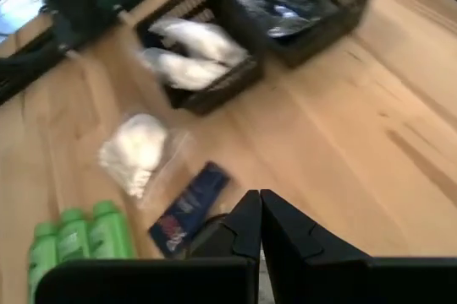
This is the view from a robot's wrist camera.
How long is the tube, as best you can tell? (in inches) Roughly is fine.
approximately 4 in
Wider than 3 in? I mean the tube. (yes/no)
no
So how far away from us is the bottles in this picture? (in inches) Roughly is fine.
approximately 11 in
